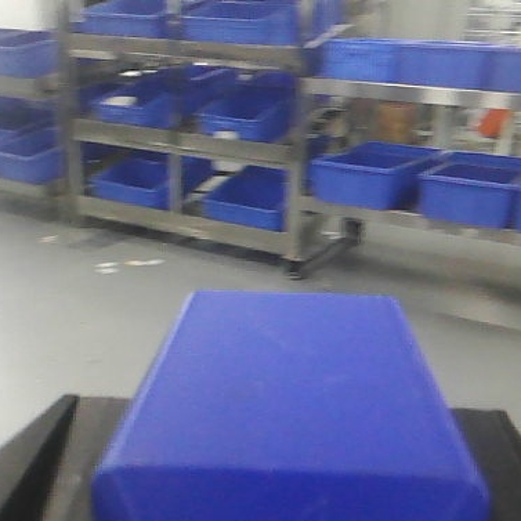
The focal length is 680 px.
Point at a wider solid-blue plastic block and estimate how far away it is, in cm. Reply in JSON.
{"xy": [286, 476], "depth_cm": 7.8}
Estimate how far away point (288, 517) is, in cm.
7.6
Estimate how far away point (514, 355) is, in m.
2.301
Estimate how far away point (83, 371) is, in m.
2.220
